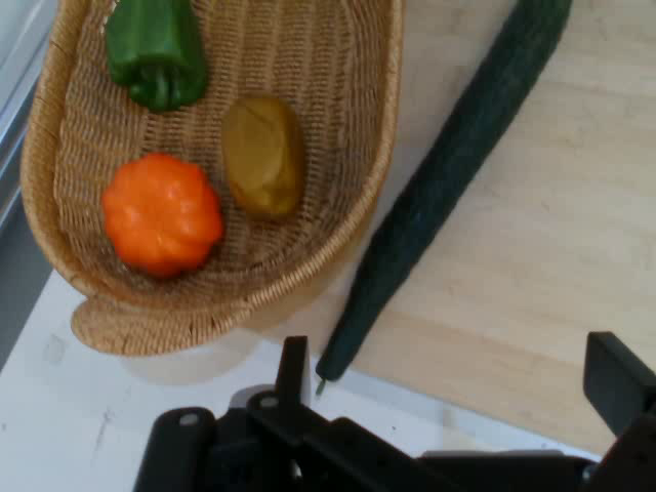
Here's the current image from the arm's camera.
Can I get the width of the orange pumpkin? A rough figure will do. Tell me briefly.
Approximately 3 in.
farther from camera: the basket or the green pepper? Tell me briefly.
Probably the green pepper.
What would you say the width of the brown potato is? A rough figure will do. Tell me briefly.
2 in wide.
how long is the brown potato actually, not in the image
A rough figure will do. Tell me briefly.
Maybe 3 in.
Tell me the distance from the camera to the cucumber. A rough figure will do. Tell me briefly.
Around 16 in.
